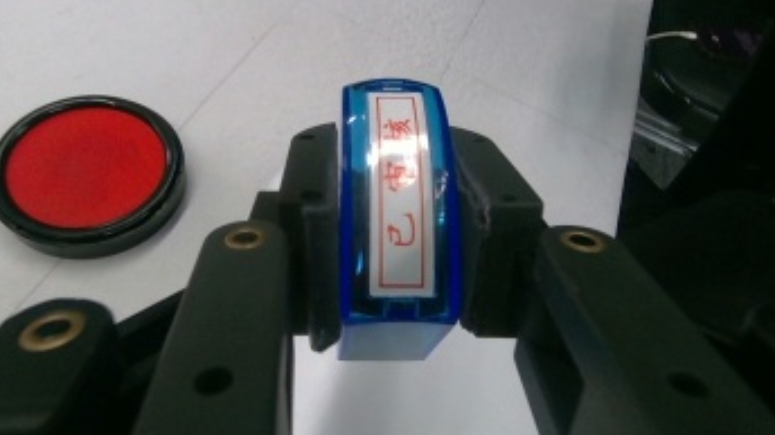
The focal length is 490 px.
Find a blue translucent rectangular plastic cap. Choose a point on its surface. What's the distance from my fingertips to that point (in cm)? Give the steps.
Where the fingertips would meet: pixel (375, 193), depth ~ 10.8 cm
Blue translucent rectangular plastic cap: pixel (402, 296), depth ~ 9.2 cm
Ahead = object depth - fingertip depth = 9.2 - 10.8 = -1.6 cm
Right of the fingertips ~ 0.4 cm
Down from the fingertips ~ 2.0 cm
Total distance = sqrt(ahead**2 + right**2 + down**2) = sqrt((-1.6)**2 + 0.4**2 + 2.0**2) = 2.6 cm
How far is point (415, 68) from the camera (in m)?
0.262
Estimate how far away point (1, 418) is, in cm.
4.8
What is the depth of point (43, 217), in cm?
17.1
